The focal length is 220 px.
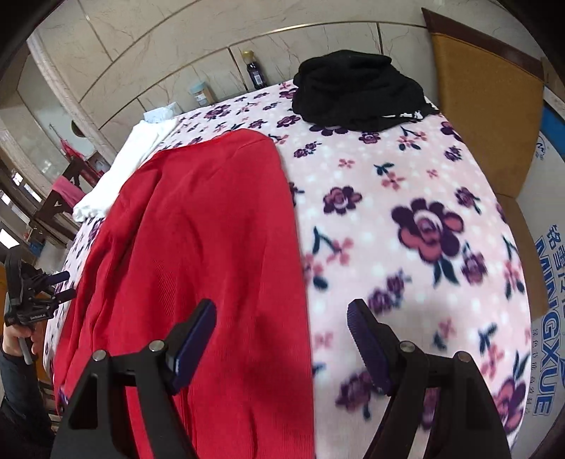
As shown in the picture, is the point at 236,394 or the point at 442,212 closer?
the point at 236,394

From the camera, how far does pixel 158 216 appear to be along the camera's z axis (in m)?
0.250

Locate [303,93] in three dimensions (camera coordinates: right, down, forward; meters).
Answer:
(0.034, -0.234, 0.274)

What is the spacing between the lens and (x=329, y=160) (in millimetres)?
243

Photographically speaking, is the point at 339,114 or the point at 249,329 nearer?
the point at 249,329

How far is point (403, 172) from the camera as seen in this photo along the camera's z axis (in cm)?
20.4

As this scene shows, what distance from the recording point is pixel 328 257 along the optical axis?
18.2cm

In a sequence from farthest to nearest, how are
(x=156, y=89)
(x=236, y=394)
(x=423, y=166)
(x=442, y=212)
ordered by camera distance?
1. (x=156, y=89)
2. (x=423, y=166)
3. (x=442, y=212)
4. (x=236, y=394)

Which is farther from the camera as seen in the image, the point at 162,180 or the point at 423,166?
the point at 162,180

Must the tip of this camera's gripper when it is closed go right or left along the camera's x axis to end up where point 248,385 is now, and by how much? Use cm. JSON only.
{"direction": "left", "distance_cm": 2.6}

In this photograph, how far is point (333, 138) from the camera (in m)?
0.265

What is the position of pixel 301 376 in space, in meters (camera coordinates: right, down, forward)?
(0.015, 0.096, 0.137)

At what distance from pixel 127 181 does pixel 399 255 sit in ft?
1.397

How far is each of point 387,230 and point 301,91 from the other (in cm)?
26.9

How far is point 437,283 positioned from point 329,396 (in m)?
0.120

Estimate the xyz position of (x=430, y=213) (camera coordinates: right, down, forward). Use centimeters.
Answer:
(14.3, -3.0, 17.1)

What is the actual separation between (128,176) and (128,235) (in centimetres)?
27.6

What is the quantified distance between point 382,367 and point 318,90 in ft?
1.055

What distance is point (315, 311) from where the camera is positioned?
0.162m

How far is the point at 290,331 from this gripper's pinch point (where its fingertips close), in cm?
4.0

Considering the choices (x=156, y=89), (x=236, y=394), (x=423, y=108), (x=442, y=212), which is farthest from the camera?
(x=156, y=89)

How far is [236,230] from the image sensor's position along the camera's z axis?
212 millimetres

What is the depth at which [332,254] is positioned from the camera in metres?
0.182

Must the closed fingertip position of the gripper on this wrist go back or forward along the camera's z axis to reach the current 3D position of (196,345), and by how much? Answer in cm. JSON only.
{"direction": "back", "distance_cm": 4.6}

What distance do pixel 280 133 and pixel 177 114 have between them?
515 millimetres

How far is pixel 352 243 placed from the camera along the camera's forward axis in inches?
7.16

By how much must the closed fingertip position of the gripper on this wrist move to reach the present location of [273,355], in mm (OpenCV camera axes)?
(-7, 47, 19)
